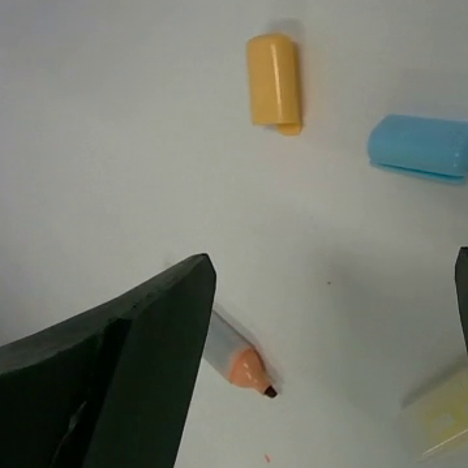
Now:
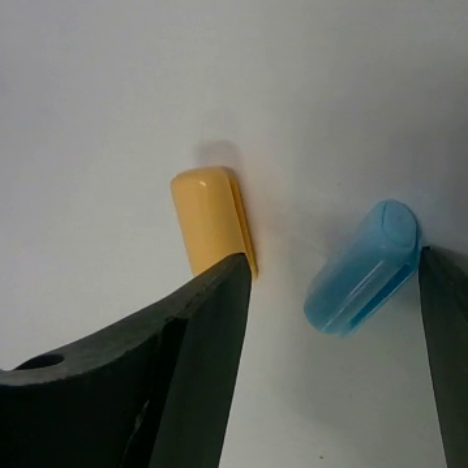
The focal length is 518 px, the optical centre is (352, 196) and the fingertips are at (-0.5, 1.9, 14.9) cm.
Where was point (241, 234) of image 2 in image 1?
[295, 94]
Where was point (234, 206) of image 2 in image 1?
[293, 73]
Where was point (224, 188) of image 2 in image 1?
[289, 56]
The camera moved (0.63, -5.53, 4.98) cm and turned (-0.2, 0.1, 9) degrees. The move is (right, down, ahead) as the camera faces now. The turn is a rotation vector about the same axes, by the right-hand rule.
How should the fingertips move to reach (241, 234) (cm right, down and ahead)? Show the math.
Match in image 1: (295, 94)
Lens distortion: small
Without the rotation = (295, 94) rotated by (0.2, -0.1, -9) degrees = (279, 102)
Parallax in y = 102 - 234 = -132 px
Pixels from centre = 102 - 196 = -94 px
Depth = (focal length · move down - pixels from centre · move ahead) / parallax = (518 · (-5.53) - (-94) · 4.98) / (-132) = (-2864.54 - (-468.12)) / (-132) = -2396.42 / (-132) = 18.2 cm
Right of the camera = (x - centre x) · depth / focal length = (241 - 352) · 18.2 / 518 = -3.9 cm
Down from the camera = (y - centre y) · depth / focal length = (234 - 196) · 18.2 / 518 = 1.3 cm
From the fingertips = (right, down, depth) - fingertips = (-3.9, 1.3, 18.2) - (-0.5, 1.9, 14.9) = (-3.4, -0.6, 3.3) cm
Would closing now pinch that exact spot? no
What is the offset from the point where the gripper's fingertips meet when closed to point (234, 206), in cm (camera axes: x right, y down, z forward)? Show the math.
Match in image 1: (293, 73)
Lens distortion: small
Without the rotation = (293, 73) rotated by (0.2, -0.1, -9) degrees = (273, 82)
Parallax in y = 82 - 206 = -124 px
Pixels from centre = 82 - 196 = -114 px
Depth = (focal length · move down - pixels from centre · move ahead) / parallax = (518 · (-5.53) - (-114) · 4.98) / (-124) = (-2864.54 - (-567.72)) / (-124) = -2296.82 / (-124) = 18.5 cm
Right of the camera = (x - centre x) · depth / focal length = (234 - 352) · 18.5 / 518 = -4.2 cm
Down from the camera = (y - centre y) · depth / focal length = (206 - 196) · 18.5 / 518 = 0.4 cm
From the fingertips = (right, down, depth) - fingertips = (-4.2, 0.4, 18.5) - (-0.5, 1.9, 14.9) = (-3.7, -1.5, 3.6) cm
Would closing now pinch that exact spot? no
